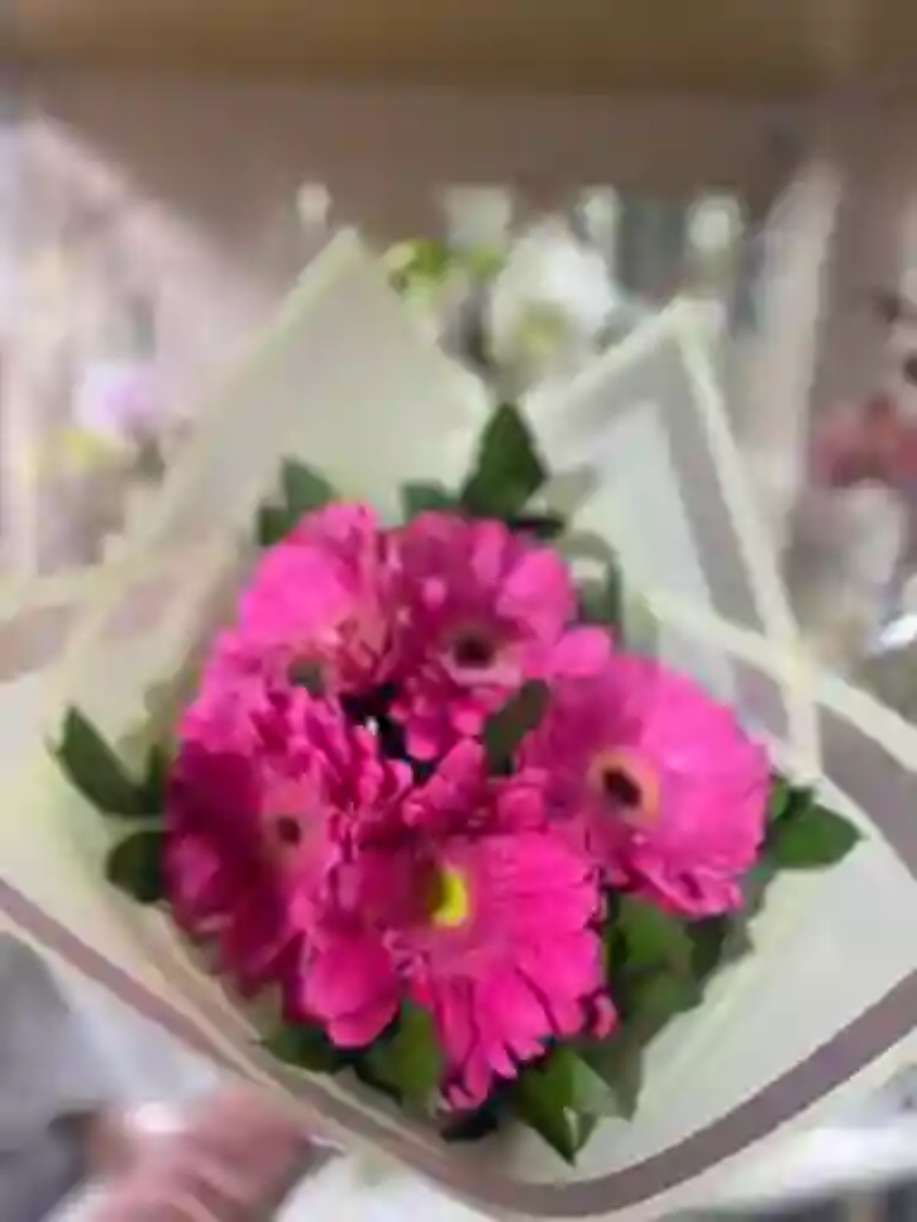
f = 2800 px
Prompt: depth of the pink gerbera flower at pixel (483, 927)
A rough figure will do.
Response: 92 cm

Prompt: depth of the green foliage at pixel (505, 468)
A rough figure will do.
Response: 93 cm

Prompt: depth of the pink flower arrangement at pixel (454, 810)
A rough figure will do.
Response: 91 cm

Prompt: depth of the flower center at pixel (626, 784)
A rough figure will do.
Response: 92 cm

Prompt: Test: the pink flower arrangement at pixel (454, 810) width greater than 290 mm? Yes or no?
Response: No

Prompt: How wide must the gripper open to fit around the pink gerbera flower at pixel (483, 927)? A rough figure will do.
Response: 10 cm

